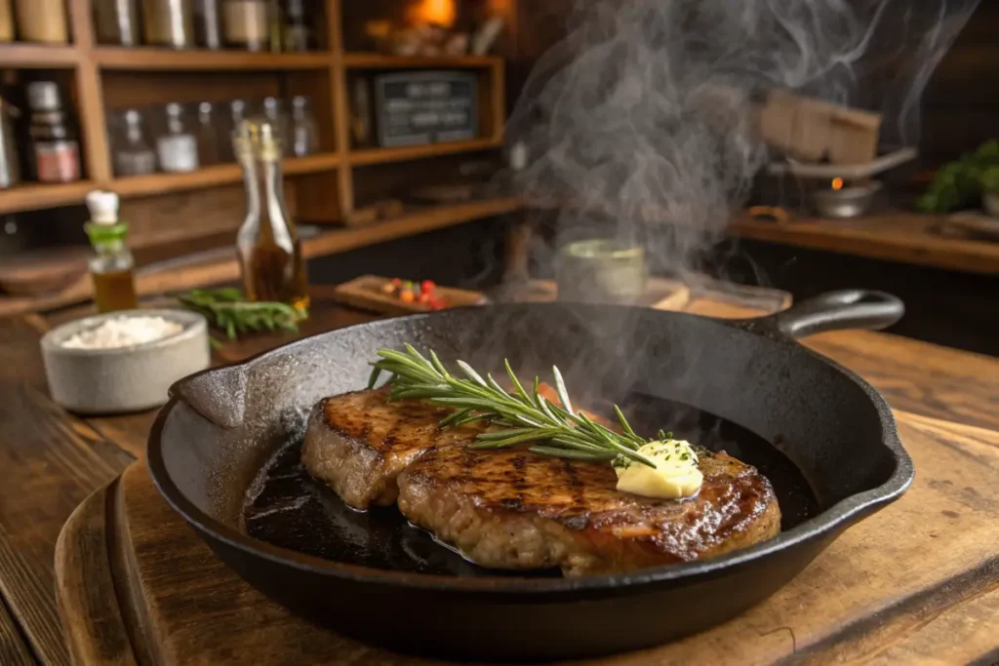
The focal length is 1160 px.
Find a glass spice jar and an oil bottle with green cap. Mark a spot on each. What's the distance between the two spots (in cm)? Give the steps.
Glass spice jar: pixel (52, 136), depth: about 133.7 cm
Oil bottle with green cap: pixel (110, 254), depth: about 100.4 cm
Gap across the image: about 24.0 cm
Depth gap = 133.7 - 100.4 = 33.3 cm
Total distance = sqrt(gap across the image^2 + depth gap^2) = sqrt(24.0^2 + 33.3^2) = 41.0 cm
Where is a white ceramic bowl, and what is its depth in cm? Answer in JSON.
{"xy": [123, 364], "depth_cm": 82.6}
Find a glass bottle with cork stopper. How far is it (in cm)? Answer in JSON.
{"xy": [266, 220], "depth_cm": 103.5}
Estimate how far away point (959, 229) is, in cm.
142.0
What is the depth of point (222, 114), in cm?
169.9
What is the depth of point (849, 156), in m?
1.615
